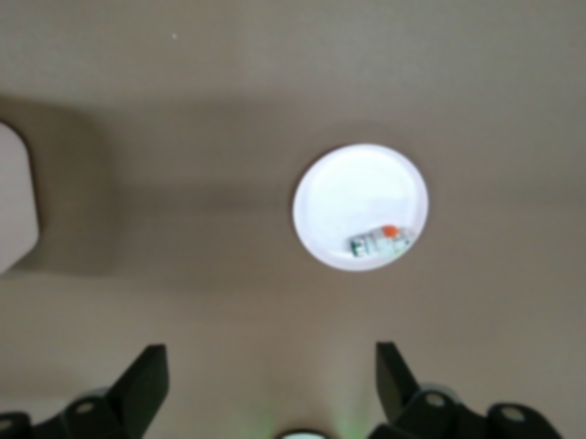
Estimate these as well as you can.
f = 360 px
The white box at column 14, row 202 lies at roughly 441 millimetres from the camera.
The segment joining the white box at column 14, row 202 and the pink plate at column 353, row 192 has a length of 438 millimetres.
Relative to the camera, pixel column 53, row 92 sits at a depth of 448 millimetres.
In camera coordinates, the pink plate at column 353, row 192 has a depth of 495 millimetres.
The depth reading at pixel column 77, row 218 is 509 millimetres.
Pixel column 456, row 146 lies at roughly 476 millimetres from the camera.
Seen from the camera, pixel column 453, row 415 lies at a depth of 97 millimetres.
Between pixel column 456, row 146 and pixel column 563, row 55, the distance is 161 millimetres.
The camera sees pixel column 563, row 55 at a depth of 435 millimetres.
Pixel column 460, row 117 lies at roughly 462 millimetres from the camera.
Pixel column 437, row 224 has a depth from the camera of 518 millimetres.
